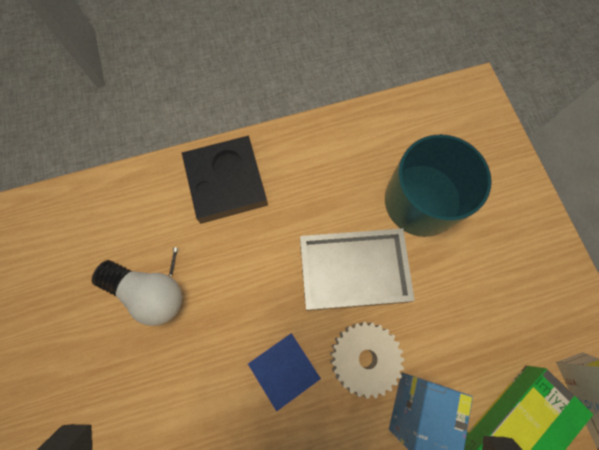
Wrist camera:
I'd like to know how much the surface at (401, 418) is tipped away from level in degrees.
90°
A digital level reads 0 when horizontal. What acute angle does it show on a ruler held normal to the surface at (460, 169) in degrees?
2°
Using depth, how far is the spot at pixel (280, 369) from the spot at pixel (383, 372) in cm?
9 centimetres
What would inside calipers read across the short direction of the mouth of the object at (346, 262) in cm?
6 centimetres
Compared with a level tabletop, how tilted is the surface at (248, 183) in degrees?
0°
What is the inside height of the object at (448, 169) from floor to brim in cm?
6 centimetres
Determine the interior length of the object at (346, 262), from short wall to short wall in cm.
8 centimetres
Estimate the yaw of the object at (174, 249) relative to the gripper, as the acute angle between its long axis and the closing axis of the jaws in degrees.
86°
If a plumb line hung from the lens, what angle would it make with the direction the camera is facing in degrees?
16°
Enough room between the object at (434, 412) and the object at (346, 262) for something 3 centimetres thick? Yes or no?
Yes
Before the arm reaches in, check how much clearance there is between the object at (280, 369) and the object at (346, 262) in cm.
2 centimetres
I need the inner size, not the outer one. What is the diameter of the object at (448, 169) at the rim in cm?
7 centimetres
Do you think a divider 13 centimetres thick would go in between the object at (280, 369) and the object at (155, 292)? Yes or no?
No
